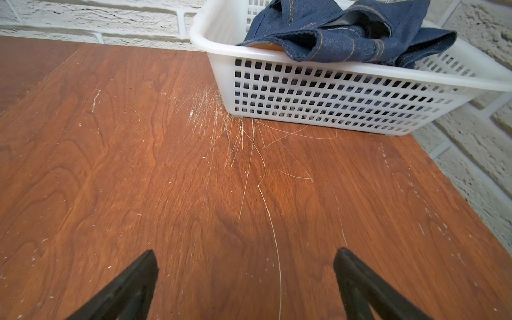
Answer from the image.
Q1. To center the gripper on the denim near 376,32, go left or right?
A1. right

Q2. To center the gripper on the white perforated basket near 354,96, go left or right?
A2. right

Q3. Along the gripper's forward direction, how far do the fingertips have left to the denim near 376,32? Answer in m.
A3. 0.182 m

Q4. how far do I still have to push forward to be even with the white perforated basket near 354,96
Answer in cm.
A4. 15.8 cm

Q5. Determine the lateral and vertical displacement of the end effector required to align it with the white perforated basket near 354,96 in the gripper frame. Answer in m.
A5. right by 0.129 m and up by 0.052 m

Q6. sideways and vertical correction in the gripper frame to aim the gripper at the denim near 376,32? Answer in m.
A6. right by 0.151 m and up by 0.114 m

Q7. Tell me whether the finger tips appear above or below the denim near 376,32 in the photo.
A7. below

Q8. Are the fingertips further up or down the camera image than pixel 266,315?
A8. up

